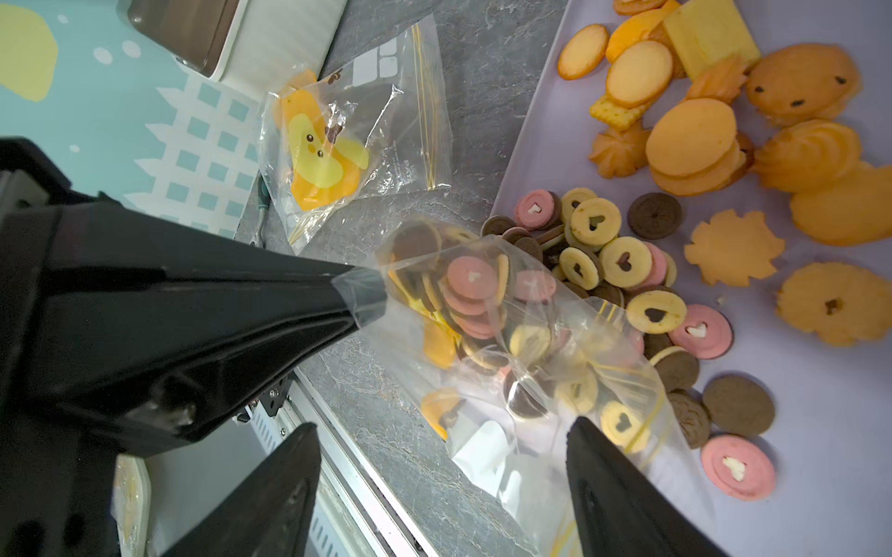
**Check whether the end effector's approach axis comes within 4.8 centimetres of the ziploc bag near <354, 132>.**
no

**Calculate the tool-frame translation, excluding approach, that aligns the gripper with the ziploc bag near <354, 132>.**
left: 9.8 centimetres, up: 5.9 centimetres

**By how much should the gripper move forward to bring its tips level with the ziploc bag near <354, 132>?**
32.0 centimetres

